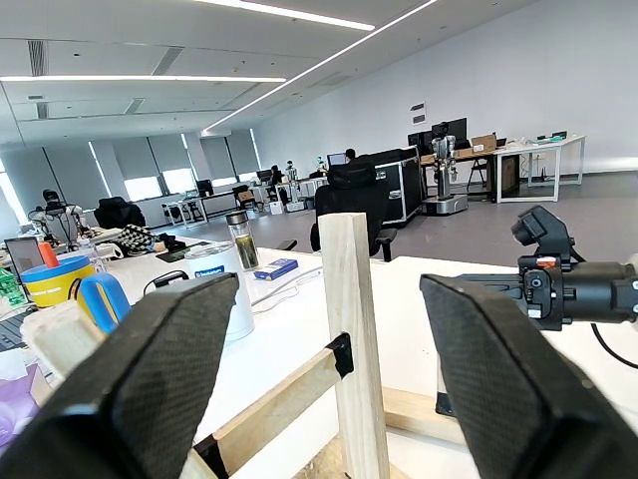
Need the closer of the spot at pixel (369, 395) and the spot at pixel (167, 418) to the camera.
The spot at pixel (167, 418) is closer.

